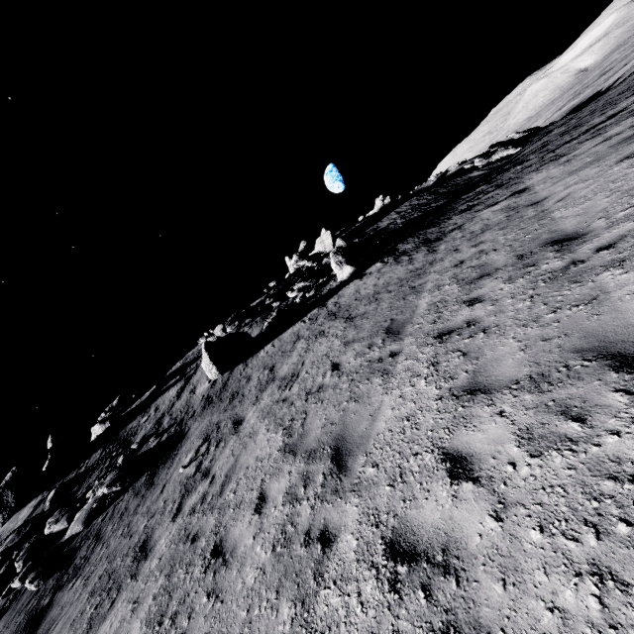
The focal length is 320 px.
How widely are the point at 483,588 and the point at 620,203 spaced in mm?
6523

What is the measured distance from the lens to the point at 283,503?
5465 mm

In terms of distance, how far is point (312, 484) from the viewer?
17.4ft

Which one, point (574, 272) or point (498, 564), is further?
point (574, 272)

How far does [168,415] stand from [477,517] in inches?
672

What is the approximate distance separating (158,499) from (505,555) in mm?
10890

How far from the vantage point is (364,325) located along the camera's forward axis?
1048 centimetres

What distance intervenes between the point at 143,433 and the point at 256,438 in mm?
11397

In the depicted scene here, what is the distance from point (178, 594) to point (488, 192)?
18986 mm

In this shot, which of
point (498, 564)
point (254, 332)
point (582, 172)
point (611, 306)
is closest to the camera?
point (498, 564)

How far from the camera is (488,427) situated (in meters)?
3.54

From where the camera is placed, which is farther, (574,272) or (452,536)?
(574,272)

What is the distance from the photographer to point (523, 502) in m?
2.62

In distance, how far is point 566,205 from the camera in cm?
739

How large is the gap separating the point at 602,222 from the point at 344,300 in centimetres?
1083

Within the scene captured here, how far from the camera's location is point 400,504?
11.9 ft

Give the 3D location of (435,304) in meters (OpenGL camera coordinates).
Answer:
(3.02, 0.32, -8.09)

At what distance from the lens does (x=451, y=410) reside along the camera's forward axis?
4258 millimetres

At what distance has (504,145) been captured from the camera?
32625 mm

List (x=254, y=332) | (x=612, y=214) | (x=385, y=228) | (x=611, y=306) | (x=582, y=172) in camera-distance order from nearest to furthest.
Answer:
(x=611, y=306), (x=612, y=214), (x=582, y=172), (x=254, y=332), (x=385, y=228)

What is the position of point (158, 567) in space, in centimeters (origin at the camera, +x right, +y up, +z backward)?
(-337, -533, -676)

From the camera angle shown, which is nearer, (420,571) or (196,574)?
(420,571)

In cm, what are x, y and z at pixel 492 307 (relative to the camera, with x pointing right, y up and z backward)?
(322, 17, -580)
